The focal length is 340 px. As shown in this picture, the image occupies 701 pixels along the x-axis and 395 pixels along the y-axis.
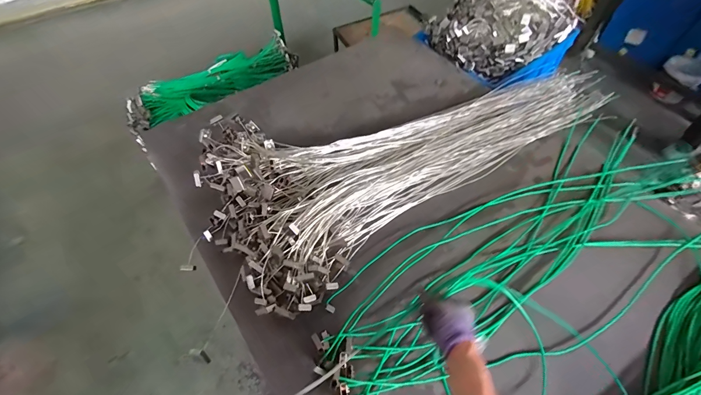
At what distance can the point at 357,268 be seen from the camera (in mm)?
734

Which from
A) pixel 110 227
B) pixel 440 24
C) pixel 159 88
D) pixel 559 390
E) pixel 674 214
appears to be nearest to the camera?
pixel 559 390

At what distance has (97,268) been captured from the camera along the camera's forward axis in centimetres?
154.4

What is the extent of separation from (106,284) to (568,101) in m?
1.957

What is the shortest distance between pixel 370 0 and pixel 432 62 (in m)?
0.339

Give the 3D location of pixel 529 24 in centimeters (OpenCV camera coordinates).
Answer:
(62.8, -60.7, 118.5)

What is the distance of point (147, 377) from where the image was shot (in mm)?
1293

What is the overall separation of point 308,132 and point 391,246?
444mm

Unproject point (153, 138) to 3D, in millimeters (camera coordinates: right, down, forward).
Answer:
(-594, -179, 1021)

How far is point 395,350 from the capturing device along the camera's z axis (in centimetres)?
63.9

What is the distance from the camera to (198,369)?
51.35 inches

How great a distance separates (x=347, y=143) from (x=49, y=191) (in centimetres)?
170.7

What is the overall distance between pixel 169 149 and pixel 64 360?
1.018m

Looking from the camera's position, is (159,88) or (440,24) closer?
(440,24)

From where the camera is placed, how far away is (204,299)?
57.05 inches

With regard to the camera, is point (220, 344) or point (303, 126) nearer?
point (303, 126)

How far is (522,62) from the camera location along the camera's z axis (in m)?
1.217

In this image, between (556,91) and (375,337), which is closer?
(375,337)

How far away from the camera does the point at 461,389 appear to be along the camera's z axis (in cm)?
42.2

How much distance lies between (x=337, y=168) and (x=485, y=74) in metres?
0.754

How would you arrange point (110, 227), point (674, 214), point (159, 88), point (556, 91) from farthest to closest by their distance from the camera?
point (110, 227) → point (159, 88) → point (556, 91) → point (674, 214)

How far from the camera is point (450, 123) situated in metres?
0.954

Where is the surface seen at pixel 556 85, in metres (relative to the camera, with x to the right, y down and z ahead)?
(0.666, -0.361, 1.093)
